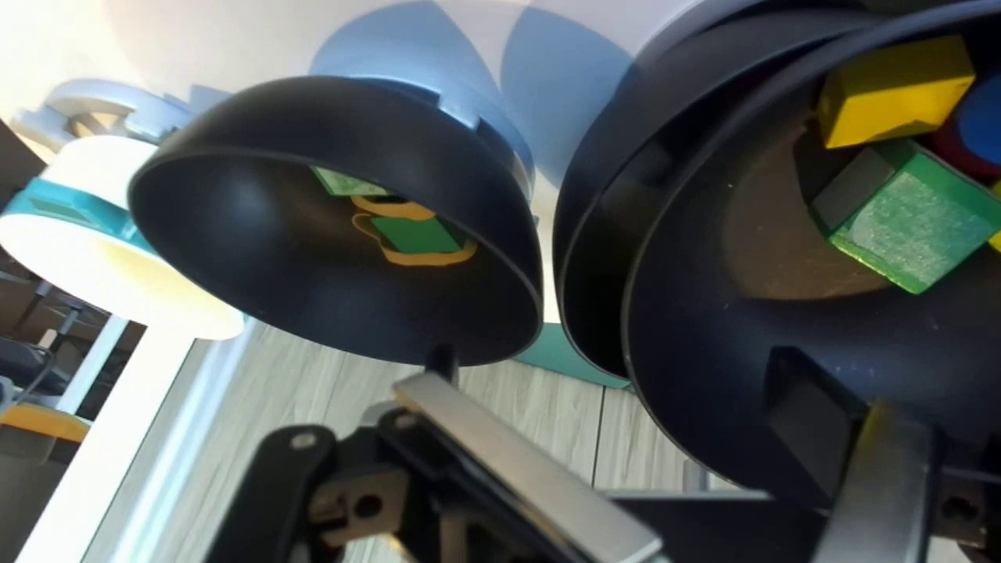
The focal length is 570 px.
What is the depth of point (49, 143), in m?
0.314
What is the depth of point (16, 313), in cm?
352.1
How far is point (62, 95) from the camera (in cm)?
30.1
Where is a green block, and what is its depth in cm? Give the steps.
Position in the image: (905, 213)
Endpoints: (872, 268), (941, 161)
Size in pixels = √((941 − 872)² + (268 − 161)²) = 127 px
Physical size ≈ 4.0 cm
Depth = focal length × physical size ÷ size in pixels = 570 × 4.0 ÷ 127 = 18.0 cm
